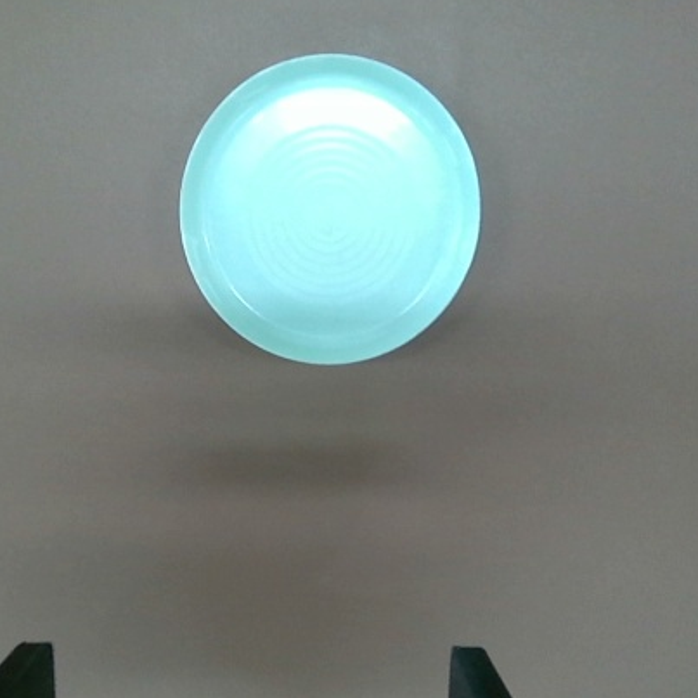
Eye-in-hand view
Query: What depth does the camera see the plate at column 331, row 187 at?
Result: About 16.5 in
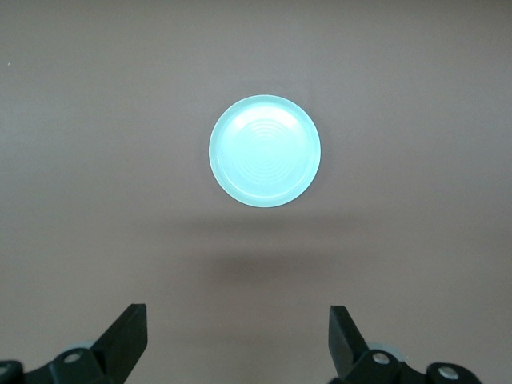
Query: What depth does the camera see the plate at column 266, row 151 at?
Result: About 20.7 in
